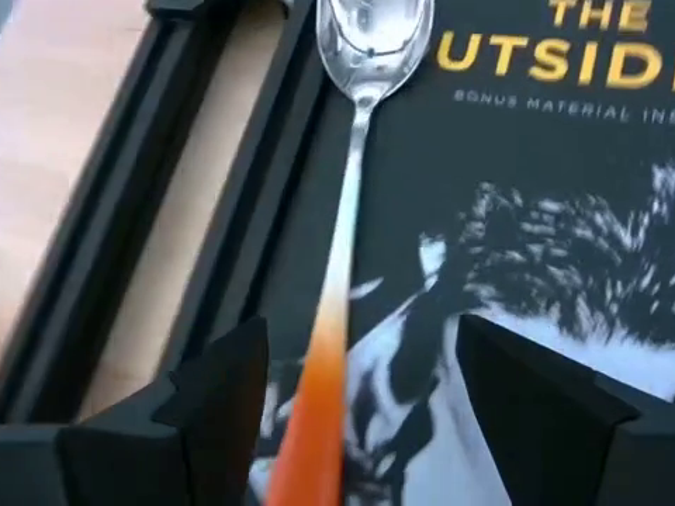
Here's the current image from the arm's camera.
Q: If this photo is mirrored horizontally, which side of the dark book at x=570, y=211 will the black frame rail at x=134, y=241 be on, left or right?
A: right
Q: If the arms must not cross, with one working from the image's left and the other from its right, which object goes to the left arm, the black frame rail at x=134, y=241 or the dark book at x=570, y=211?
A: the black frame rail
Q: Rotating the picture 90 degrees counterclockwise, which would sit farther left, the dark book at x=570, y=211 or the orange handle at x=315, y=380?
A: the dark book
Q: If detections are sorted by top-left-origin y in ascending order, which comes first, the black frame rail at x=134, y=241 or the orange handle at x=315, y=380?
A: the black frame rail
